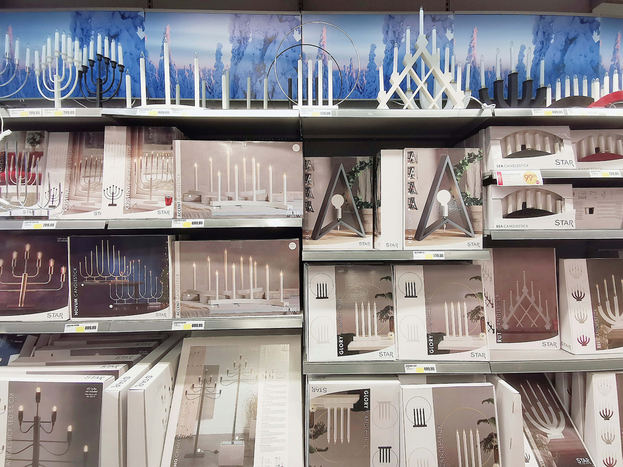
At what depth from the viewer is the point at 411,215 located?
1.56 metres

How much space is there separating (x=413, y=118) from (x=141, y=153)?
1297 mm

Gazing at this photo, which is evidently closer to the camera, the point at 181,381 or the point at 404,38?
the point at 181,381

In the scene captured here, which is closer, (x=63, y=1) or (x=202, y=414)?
(x=202, y=414)

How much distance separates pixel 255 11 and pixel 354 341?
1976mm

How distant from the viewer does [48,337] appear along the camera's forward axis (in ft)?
5.97

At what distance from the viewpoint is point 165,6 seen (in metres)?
2.01

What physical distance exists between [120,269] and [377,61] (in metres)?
1.84

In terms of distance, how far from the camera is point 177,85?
5.94 ft

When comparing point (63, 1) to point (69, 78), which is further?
point (63, 1)

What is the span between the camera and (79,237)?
1550 millimetres

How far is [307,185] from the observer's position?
1.59 m

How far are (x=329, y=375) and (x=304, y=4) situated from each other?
7.05 feet

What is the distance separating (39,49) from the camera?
1.98 m

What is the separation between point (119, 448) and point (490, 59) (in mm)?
2814

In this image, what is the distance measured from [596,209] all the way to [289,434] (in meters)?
1.90

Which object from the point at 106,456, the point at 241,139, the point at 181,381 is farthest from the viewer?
the point at 241,139

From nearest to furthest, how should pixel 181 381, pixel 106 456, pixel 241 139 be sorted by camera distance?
pixel 106 456
pixel 181 381
pixel 241 139

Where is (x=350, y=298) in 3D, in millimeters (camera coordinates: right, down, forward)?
(189, 317, 1609)

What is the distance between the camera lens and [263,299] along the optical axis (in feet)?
5.15

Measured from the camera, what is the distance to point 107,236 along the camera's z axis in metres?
1.56

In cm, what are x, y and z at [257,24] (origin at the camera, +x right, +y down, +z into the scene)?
(-32, -126, 198)

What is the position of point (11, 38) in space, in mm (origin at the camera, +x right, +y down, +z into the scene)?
(-1808, -1175, 1981)
